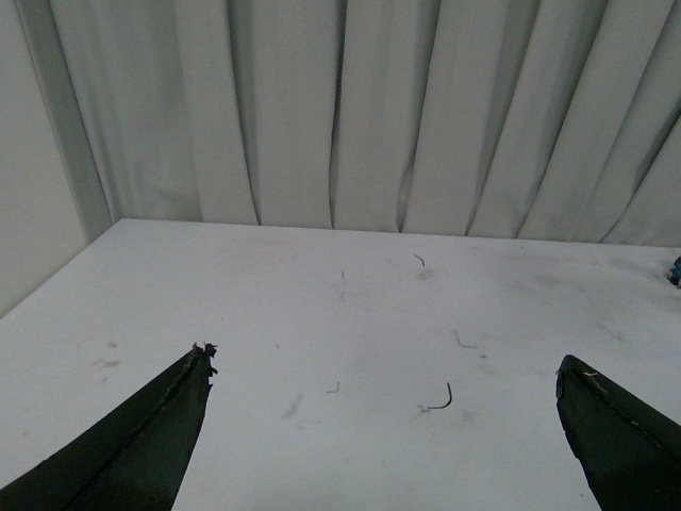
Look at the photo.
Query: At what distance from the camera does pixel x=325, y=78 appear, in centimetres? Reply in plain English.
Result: Measured from the camera, pixel x=325, y=78 is 55.5 cm away.
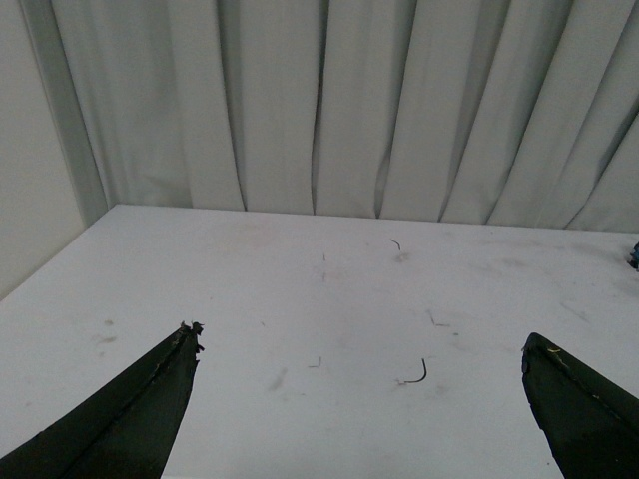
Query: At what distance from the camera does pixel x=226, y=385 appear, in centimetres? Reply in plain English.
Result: Measured from the camera, pixel x=226, y=385 is 39.5 cm away.
